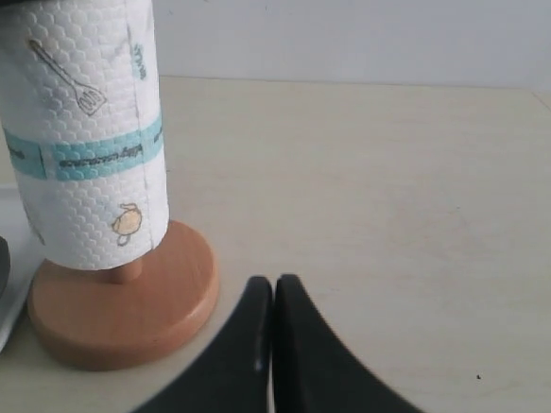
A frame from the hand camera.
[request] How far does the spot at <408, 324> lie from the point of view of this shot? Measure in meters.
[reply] 0.329m
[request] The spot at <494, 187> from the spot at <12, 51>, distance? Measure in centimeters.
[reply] 42.7cm
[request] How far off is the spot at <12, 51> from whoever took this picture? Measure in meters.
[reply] 0.185m
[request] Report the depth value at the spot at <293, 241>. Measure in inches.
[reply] 15.5in
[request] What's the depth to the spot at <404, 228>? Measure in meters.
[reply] 0.410m
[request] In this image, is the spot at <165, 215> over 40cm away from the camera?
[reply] no
